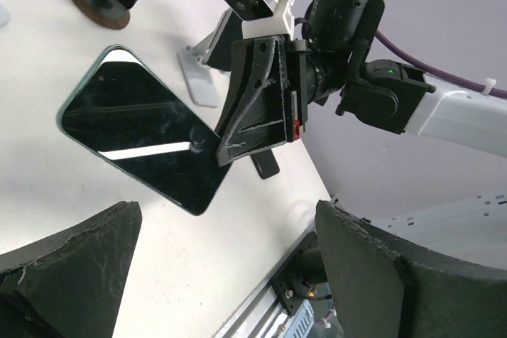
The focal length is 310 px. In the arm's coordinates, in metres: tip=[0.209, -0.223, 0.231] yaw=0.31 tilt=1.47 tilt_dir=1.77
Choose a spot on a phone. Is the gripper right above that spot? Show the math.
Phone: pixel (123, 116)
Going straight down, the gripper lands at: (57, 277)
Offset right in the image ≈ -0.033 m (measured in the arm's xy plane; from this camera angle, the point appears right of the landing spot)
Offset up in the image ≈ 0.080 m
Image right, in the arm's axes = (cos(yaw), sin(yaw)) = (cos(0.31), sin(0.31)) = (0.952, 0.305)
Image up, in the arm's axes = (-sin(yaw), cos(yaw)) = (-0.305, 0.952)
Move = offset right × image right + offset up × image up = -0.033 × (0.952, 0.305) + 0.080 × (-0.305, 0.952) = (-0.056, 0.066) m
New position = tip + move = (0.209, -0.223) + (-0.056, 0.066) = (0.153, -0.157) m
Distance to move = √((-0.056)² + 0.066²) = 0.087 m
Lined up (within 0.02 m)? 0.087 ≥ 0.02, so no
